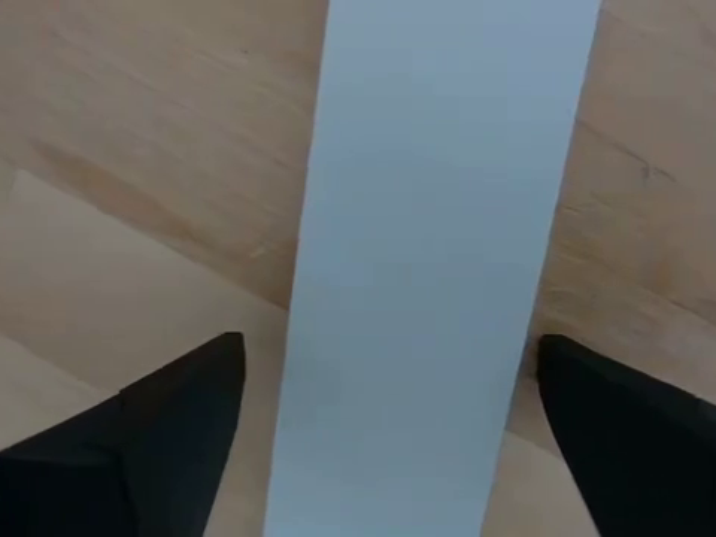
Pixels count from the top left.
Let me know the depth of the strip at [437, 224]. Give it in cm. Answer in JSON.
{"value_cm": 9.9}

please estimate depth for the spot at [591, 225]
Give it in cm. Answer in JSON.
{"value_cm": 9.8}

I want to know how far the spot at [633, 305] is from the camera. Give it in cm. Answer in JSON.
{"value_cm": 10.0}

What's the distance to the spot at [218, 315] from the camera position? Give it in cm. Answer in JSON.
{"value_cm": 10.8}

From the camera, how far is the spot at [406, 379]? Give it in cm. Answer in JSON.
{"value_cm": 10.5}

Less than 20 centimetres between the lens and the spot at [108, 152]? Answer in JSON.
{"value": true}

